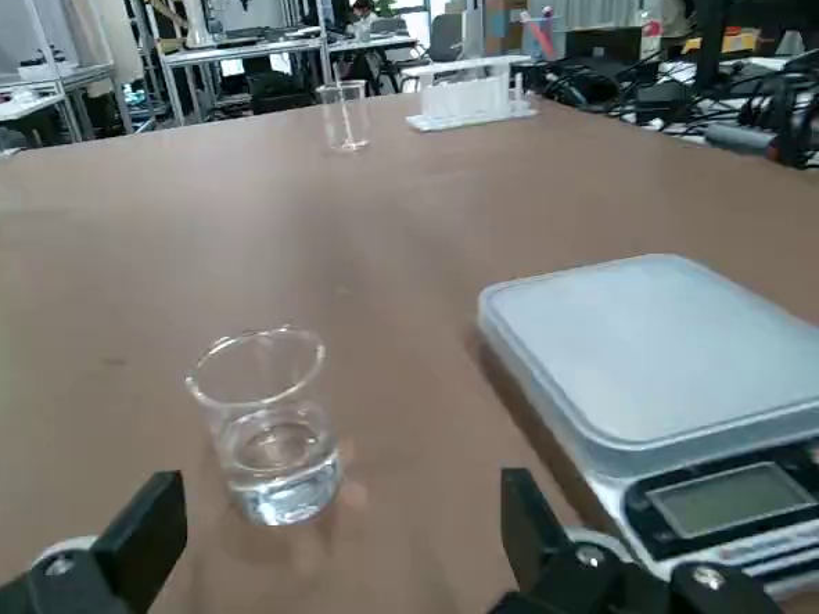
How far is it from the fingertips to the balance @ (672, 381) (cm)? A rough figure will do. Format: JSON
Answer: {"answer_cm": 17}
